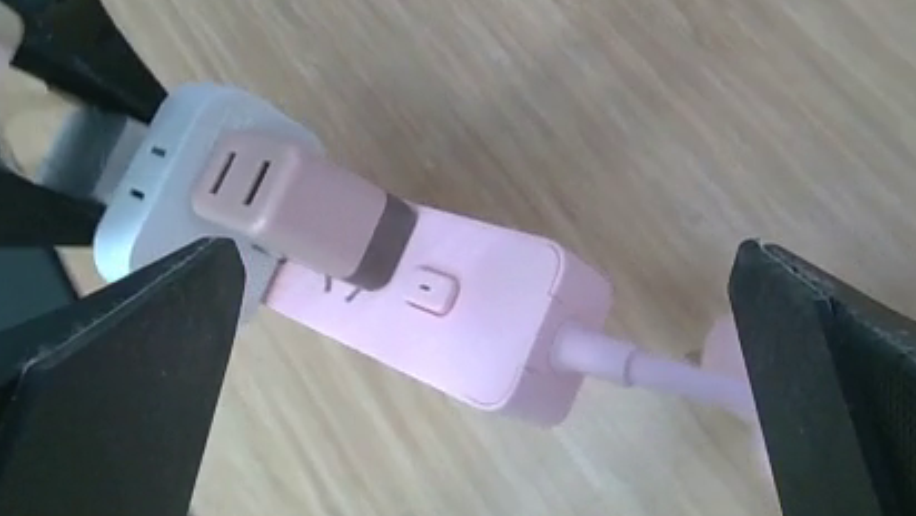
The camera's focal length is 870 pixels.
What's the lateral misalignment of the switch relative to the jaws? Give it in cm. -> 1.4 cm to the left
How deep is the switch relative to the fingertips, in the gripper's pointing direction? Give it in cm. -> 3.0 cm
